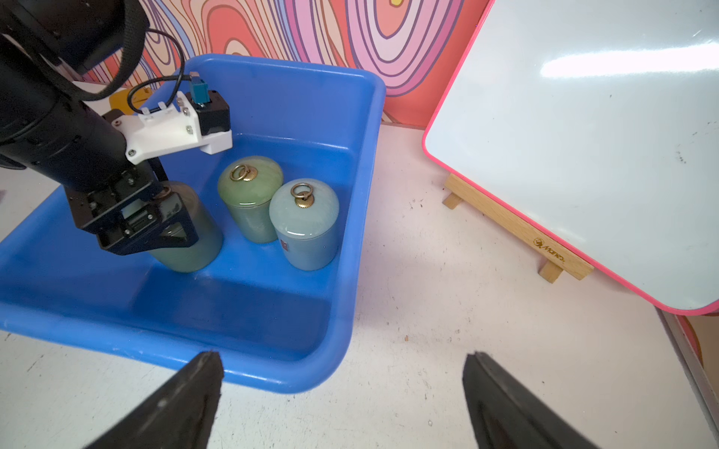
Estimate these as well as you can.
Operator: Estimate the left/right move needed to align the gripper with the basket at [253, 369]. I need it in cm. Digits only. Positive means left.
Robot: 6.6
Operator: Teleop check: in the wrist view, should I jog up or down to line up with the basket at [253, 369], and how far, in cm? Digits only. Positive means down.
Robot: 7.3
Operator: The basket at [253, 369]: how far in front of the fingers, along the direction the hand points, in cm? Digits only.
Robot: 5.0
